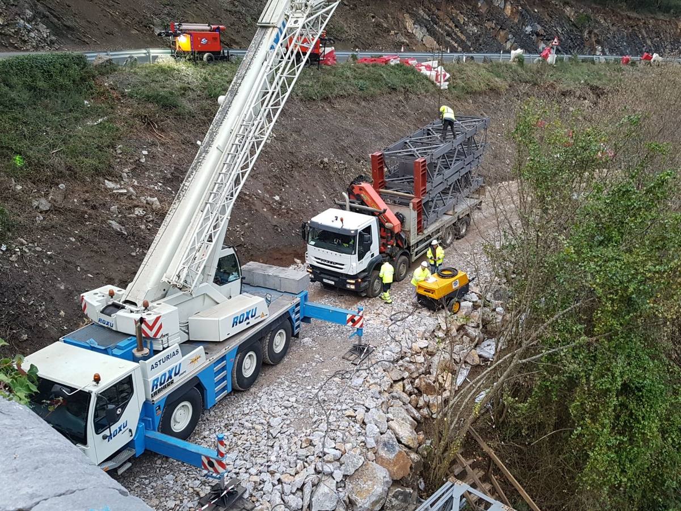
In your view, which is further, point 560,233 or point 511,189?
point 511,189

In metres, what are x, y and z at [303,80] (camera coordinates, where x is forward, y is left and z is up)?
(24.08, 1.64, 7.82)

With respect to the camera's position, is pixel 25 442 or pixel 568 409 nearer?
pixel 25 442

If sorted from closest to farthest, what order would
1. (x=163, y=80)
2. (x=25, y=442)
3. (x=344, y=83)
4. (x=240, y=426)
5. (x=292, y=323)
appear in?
(x=25, y=442), (x=240, y=426), (x=292, y=323), (x=163, y=80), (x=344, y=83)

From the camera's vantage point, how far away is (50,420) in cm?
721

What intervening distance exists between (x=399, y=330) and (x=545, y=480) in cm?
427

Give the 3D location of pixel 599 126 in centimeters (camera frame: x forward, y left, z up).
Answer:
(1473, -710, 354)

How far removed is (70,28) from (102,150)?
11826mm

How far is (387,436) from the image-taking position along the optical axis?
929 cm

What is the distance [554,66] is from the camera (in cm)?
3944

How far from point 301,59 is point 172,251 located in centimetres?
515

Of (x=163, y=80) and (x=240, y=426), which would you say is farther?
(x=163, y=80)

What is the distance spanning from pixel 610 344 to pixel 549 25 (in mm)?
49757

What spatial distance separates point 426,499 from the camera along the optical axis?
9.35 m

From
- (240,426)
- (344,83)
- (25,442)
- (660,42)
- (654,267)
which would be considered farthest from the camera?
(660,42)

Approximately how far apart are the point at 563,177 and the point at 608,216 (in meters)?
1.47

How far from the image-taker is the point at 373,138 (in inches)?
941

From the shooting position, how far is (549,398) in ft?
33.3

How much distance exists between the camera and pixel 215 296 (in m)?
10.1

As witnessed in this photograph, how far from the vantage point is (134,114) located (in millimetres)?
17625

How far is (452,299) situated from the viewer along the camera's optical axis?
1349 centimetres

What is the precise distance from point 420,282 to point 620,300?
5612mm

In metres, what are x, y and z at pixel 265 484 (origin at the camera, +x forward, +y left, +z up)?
(8.16, 1.13, -3.47)
